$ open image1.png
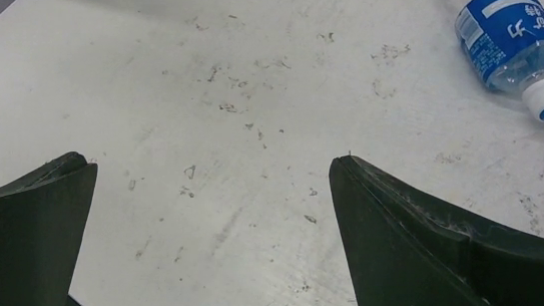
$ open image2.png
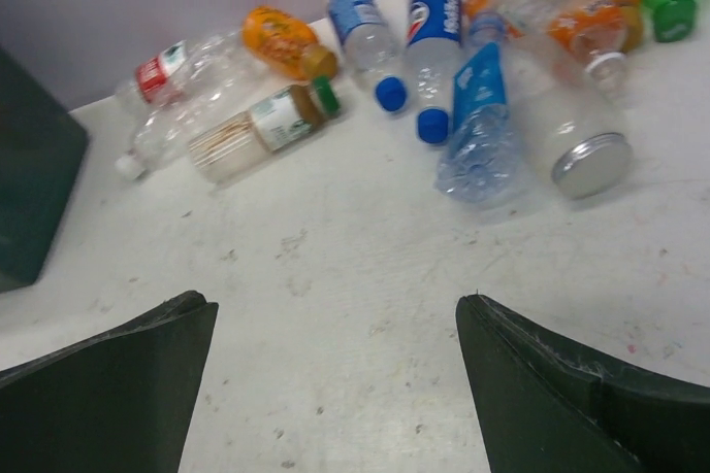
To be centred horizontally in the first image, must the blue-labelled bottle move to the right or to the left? left
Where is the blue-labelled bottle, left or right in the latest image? right
